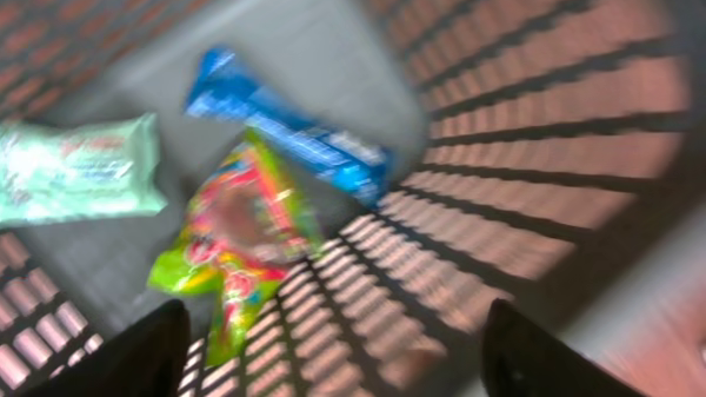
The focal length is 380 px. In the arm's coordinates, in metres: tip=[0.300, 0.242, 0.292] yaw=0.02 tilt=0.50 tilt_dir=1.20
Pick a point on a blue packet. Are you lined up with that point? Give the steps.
Blue packet: pixel (231, 97)
Where the gripper would land: (274, 226)
Offset right in the picture ≈ -0.038 m
Offset up in the picture ≈ 0.112 m
Picture right, in the arm's axes = (cos(yaw), sin(yaw)) = (cos(0.02), sin(0.02)) = (1.000, 0.020)
Picture up, in the arm's axes = (-sin(yaw), cos(yaw)) = (-0.020, 1.000)
Move = offset right × picture right + offset up × picture up = -0.038 × (1.000, 0.020) + 0.112 × (-0.020, 1.000) = (-0.040, 0.111) m
New position = tip + move = (0.300, 0.242) + (-0.040, 0.111) = (0.260, 0.353) m
Length of the move = √((-0.040)² + 0.111²) = 0.118 m
Lined up (within 0.02 m)? 0.118 ≥ 0.02, so no
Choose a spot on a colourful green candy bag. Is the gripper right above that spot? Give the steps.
Colourful green candy bag: pixel (250, 232)
Where the gripper would land: (274, 226)
Offset right in the picture ≈ -0.020 m
Offset up in the picture ≈ -0.005 m
Picture right, in the arm's axes = (cos(yaw), sin(yaw)) = (cos(0.02), sin(0.02)) = (1.000, 0.020)
Picture up, in the arm's axes = (-sin(yaw), cos(yaw)) = (-0.020, 1.000)
Move = offset right × picture right + offset up × picture up = -0.020 × (1.000, 0.020) + (-0.005) × (-0.020, 1.000) = (-0.020, -0.005) m
New position = tip + move = (0.300, 0.242) + (-0.020, -0.005) = (0.280, 0.237) m
Length of the move = √((-0.020)² + (-0.005)²) = 0.021 m
Lined up (within 0.02 m)? 0.021 ≥ 0.02, so no
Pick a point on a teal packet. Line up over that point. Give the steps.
Teal packet: pixel (59, 174)
Where the gripper would land: (274, 226)
Offset right in the picture ≈ -0.170 m
Offset up in the picture ≈ 0.041 m
Picture right, in the arm's axes = (cos(yaw), sin(yaw)) = (cos(0.02), sin(0.02)) = (1.000, 0.020)
Picture up, in the arm's axes = (-sin(yaw), cos(yaw)) = (-0.020, 1.000)
Move = offset right × picture right + offset up × picture up = -0.170 × (1.000, 0.020) + 0.041 × (-0.020, 1.000) = (-0.171, 0.038) m
New position = tip + move = (0.300, 0.242) + (-0.171, 0.038) = (0.129, 0.280) m
Length of the move = √((-0.171)² + 0.038²) = 0.175 m
Lined up before moving (within 0.02 m)? 0.175 ≥ 0.02, so no
